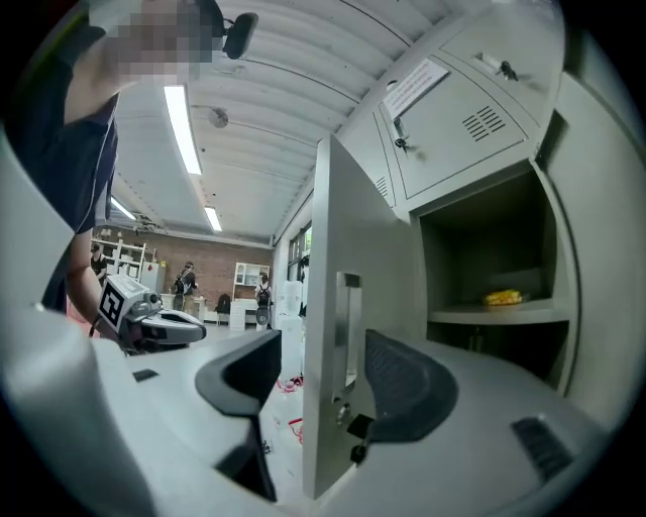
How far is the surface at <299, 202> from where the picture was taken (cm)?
About 256.5 cm
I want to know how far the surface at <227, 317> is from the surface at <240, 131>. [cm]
About 448.7 cm
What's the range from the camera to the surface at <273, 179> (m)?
About 2.221 m
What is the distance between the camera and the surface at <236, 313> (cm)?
About 373.7 cm
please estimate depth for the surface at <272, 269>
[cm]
About 474.1 cm
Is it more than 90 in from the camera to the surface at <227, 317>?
Yes
